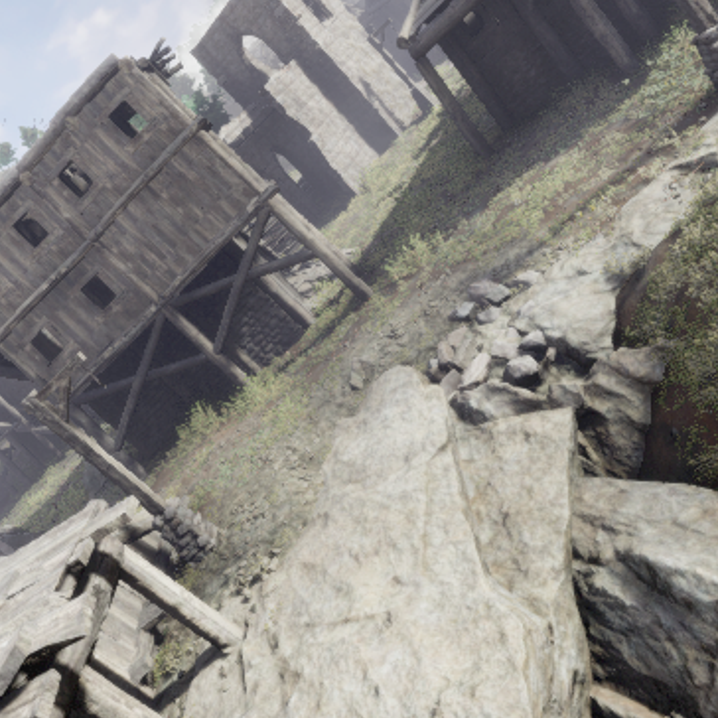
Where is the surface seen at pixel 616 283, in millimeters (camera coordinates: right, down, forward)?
(4505, -1400, 12148)

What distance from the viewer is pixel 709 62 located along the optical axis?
13.3 meters

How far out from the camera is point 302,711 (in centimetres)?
769

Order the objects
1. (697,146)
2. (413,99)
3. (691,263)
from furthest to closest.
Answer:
(413,99), (697,146), (691,263)

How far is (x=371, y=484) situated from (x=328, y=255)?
968cm

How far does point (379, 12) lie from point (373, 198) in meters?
24.4

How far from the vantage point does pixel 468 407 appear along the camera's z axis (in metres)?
12.0

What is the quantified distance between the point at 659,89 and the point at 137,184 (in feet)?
43.8

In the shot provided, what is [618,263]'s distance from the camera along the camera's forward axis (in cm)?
1232

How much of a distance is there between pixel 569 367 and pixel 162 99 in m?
13.2

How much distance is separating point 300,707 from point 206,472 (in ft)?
31.9

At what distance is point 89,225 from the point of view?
18.0 metres

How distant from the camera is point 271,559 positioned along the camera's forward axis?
1112 cm

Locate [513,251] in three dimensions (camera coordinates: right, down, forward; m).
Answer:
(3.35, -2.45, 14.79)

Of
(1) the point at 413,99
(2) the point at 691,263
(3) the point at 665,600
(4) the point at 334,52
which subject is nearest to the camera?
(3) the point at 665,600

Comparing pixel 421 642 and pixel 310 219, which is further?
pixel 310 219

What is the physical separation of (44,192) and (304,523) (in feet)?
42.5

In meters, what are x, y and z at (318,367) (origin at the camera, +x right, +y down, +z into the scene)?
(-1.29, 0.23, 18.52)

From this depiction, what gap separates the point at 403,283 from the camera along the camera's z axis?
731 inches

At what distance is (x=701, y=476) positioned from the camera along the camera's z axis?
853 centimetres

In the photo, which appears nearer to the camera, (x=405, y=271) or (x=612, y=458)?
(x=612, y=458)

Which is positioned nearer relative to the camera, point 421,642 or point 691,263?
point 421,642

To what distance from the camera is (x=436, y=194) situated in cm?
2207
